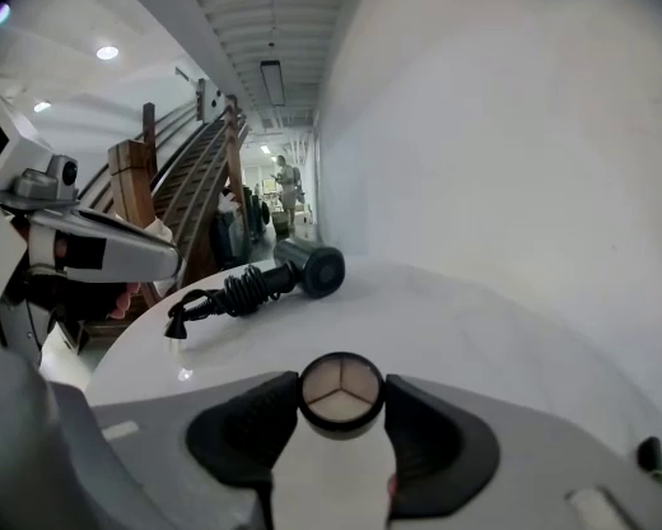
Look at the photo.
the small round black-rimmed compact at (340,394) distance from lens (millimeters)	87
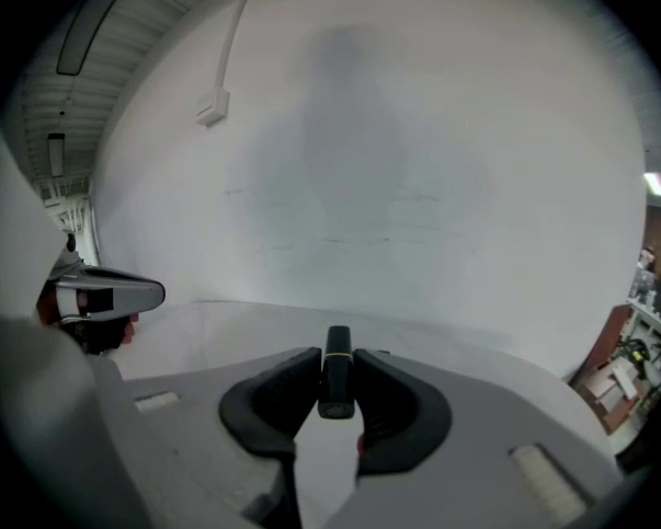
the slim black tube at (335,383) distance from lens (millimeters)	90
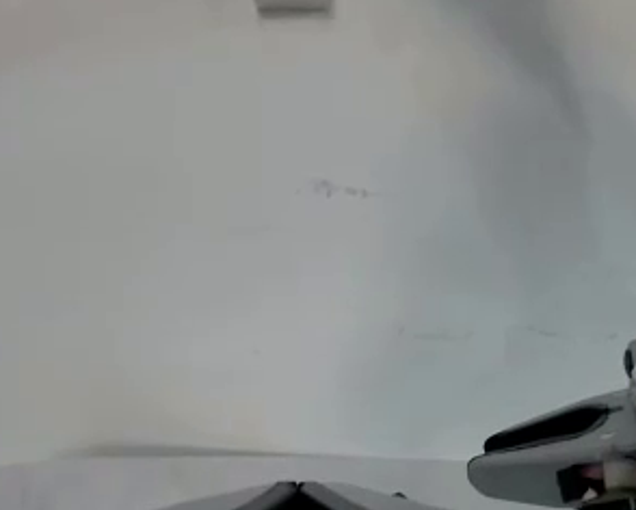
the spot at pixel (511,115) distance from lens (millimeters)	357
